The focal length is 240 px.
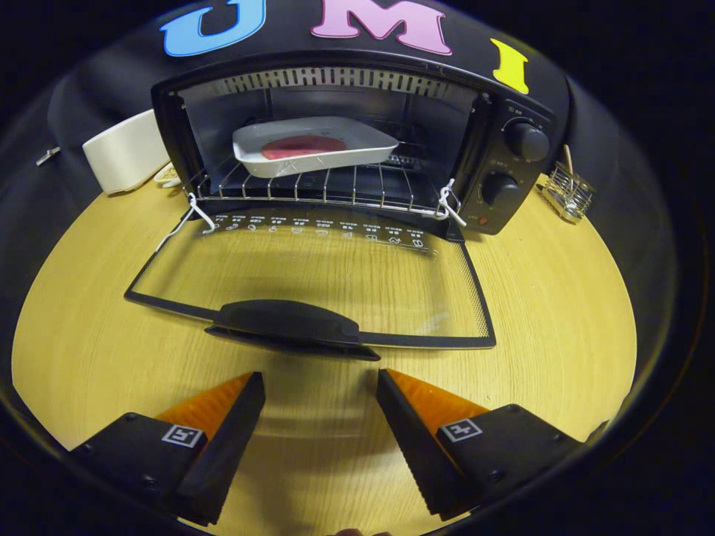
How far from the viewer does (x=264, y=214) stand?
24.7 cm

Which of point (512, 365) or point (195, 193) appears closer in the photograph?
point (512, 365)

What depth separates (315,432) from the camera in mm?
120

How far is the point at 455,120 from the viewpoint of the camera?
171 mm

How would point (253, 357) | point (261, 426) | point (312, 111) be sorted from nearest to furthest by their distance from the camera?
1. point (261, 426)
2. point (253, 357)
3. point (312, 111)

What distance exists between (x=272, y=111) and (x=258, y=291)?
0.320 m

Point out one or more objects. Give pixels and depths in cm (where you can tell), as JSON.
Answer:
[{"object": "white tray", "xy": [315, 146], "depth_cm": 20.5}, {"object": "white rounded container", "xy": [125, 153]}, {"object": "small wire basket", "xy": [569, 192]}, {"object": "toaster oven door", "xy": [322, 279], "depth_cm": 20.1}, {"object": "wire rack", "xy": [315, 186]}]

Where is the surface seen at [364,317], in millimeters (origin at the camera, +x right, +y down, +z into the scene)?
(6, 43, 182)

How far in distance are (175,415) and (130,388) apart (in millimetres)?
110

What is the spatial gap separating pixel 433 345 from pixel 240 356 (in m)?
0.132

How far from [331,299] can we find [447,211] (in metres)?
0.127

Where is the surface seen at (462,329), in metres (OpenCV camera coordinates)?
(0.087, 0.056, 0.182)

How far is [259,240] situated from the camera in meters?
0.223

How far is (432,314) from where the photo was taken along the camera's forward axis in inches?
7.44

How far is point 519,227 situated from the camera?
296 millimetres

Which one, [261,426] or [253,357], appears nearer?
[261,426]

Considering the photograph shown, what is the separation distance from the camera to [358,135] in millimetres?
228

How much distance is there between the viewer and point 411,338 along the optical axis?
0.147m
